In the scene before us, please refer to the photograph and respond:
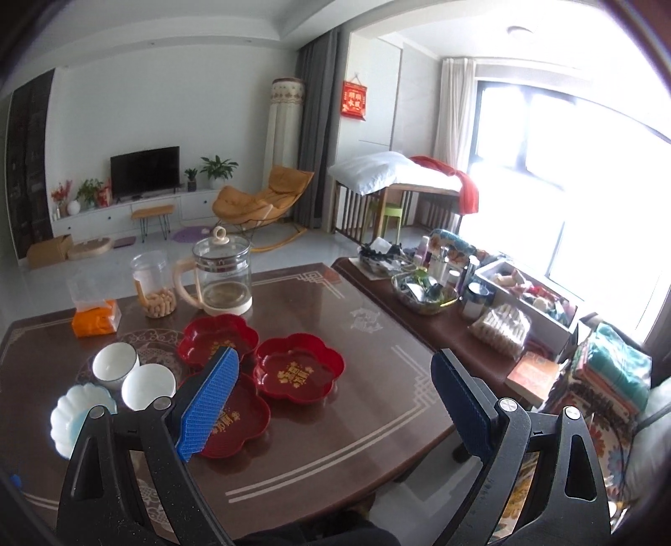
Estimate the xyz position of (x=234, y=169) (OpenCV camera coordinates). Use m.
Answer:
(-1.160, -1.283, 2.730)

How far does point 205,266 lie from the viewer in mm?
569

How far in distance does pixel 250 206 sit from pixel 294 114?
1.296m

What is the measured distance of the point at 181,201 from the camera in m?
2.441

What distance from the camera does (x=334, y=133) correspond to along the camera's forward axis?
2.348 meters

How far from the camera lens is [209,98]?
7.191 ft

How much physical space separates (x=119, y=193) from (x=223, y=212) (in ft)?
4.993

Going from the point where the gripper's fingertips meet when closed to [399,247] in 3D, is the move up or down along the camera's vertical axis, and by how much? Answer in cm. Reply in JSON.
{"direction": "up", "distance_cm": 17.0}

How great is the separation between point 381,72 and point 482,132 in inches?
58.18

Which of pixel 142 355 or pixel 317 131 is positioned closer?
pixel 142 355

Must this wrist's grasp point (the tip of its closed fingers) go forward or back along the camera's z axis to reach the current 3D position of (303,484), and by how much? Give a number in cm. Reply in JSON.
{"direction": "forward", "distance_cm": 17.0}

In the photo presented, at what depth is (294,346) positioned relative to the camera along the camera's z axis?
553 millimetres

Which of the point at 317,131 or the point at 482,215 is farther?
the point at 482,215

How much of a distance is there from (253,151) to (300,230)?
1174mm

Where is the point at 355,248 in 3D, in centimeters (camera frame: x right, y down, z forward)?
(22.7, -28.9, 250.3)

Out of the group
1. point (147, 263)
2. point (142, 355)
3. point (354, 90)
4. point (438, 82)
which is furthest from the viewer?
point (438, 82)

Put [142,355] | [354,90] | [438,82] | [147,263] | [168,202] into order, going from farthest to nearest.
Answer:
1. [438,82]
2. [168,202]
3. [354,90]
4. [147,263]
5. [142,355]

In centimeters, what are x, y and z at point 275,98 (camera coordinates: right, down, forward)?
(-63.0, -200.9, 234.5)

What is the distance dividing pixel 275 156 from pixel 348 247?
4.444 ft

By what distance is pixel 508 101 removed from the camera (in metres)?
2.038

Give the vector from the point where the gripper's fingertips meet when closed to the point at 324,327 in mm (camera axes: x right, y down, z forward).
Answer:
(-21, 90, 524)

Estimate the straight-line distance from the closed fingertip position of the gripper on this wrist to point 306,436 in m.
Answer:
0.345

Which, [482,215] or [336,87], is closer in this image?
[336,87]

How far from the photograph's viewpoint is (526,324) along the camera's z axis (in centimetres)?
70.1

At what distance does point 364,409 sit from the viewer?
0.443m

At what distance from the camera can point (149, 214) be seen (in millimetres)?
2098

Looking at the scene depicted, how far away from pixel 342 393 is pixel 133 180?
10.054 feet
